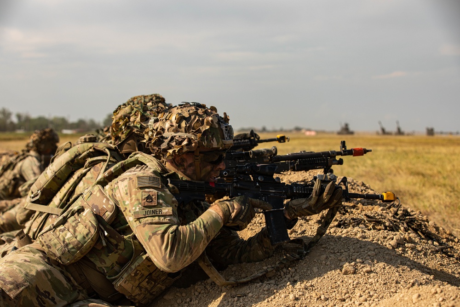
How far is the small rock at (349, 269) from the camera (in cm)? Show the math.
Endpoints: (341, 269), (356, 269)
Actual size ≈ 14.7 cm
Apparent size = 356 − 341 = 15 px
Focal length ≈ 410 px
Distance from the camera = focal length × actual size / apparent size = 410 × 14.7 / 15 = 401.8 cm
